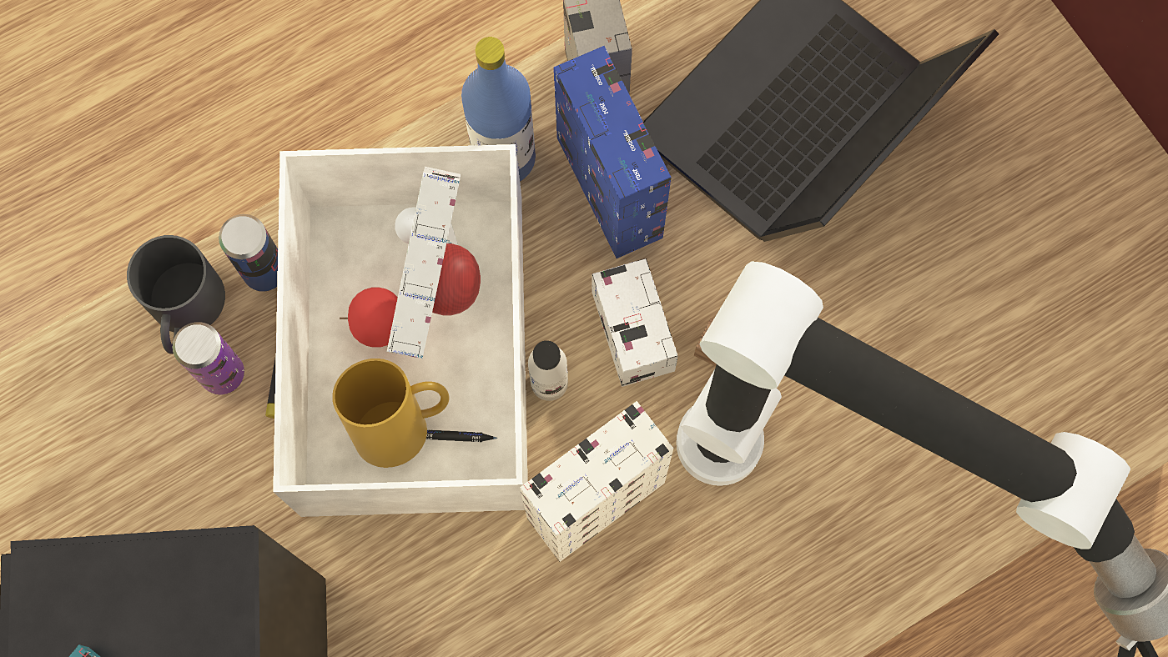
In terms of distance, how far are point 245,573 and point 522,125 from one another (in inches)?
24.43

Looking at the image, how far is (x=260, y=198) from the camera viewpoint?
2.61 metres

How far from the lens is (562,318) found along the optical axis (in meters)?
1.92

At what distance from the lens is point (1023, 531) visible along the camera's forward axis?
1.86 meters

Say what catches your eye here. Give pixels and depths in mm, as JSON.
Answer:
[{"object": "bottle", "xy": [499, 104], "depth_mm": 1763}, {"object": "can", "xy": [208, 358], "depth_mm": 1774}]

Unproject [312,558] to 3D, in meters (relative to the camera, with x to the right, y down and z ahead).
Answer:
(-0.308, 0.261, 1.850)

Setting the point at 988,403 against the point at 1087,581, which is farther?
the point at 1087,581

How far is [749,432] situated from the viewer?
1685 millimetres

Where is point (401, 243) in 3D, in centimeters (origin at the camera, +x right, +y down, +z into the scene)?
(-21.8, -10.2, 194.6)

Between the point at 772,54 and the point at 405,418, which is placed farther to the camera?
the point at 772,54

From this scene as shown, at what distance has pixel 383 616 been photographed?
6.012 ft

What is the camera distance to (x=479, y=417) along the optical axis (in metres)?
1.89

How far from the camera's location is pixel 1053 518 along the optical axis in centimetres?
148.4

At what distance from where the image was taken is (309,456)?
1878mm

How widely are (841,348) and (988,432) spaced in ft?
0.56

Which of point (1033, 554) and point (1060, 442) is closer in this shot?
point (1060, 442)

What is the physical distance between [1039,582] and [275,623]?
53.00 inches

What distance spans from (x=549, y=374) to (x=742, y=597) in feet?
1.10
